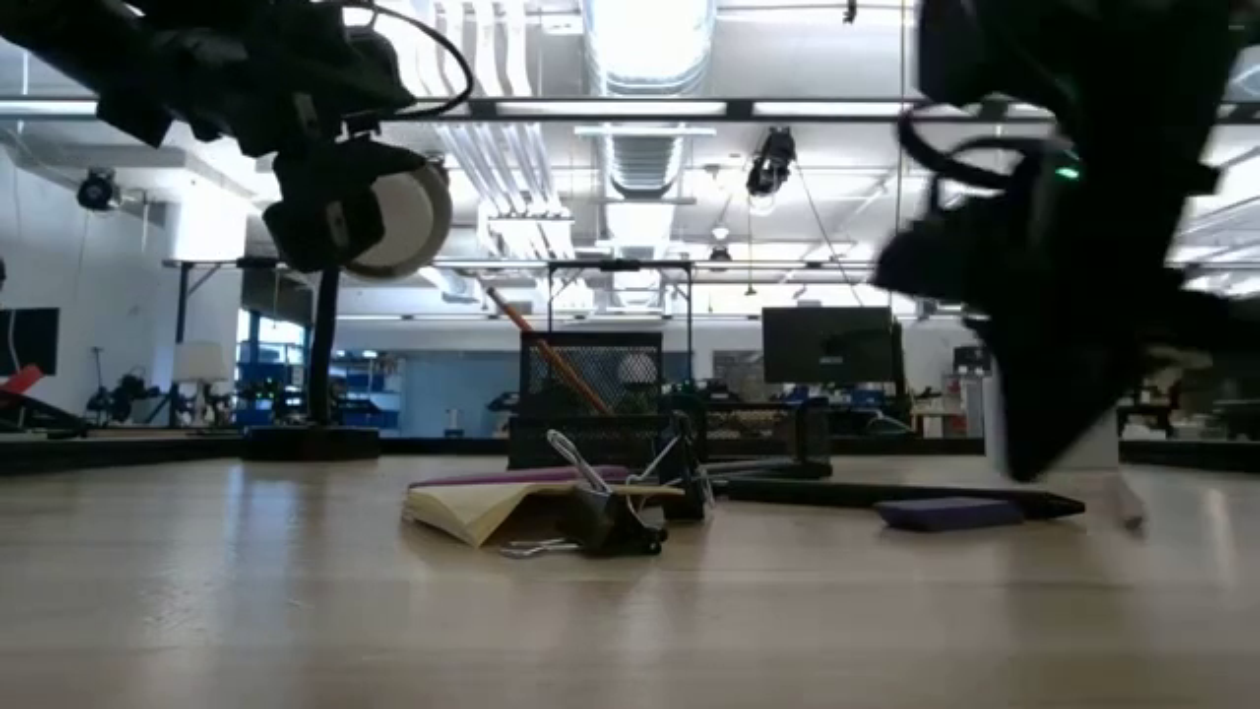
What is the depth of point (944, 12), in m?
0.239
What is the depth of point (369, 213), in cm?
40.8
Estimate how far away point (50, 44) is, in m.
0.360
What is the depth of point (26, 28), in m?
0.356
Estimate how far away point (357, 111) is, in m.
0.396
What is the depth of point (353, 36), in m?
0.373
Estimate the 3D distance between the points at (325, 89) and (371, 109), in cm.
10.1
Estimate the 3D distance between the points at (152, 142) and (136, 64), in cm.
5.6
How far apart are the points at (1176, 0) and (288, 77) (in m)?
0.372
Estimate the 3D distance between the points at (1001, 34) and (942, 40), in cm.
2.6
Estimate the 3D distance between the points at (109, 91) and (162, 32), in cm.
5.4
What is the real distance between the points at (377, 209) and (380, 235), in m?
0.017
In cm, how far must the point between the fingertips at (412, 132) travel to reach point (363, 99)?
2.6
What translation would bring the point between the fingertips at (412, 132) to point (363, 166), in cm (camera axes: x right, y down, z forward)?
-2.8, 1.4, 1.0
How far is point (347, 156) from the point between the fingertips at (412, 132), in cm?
4.2
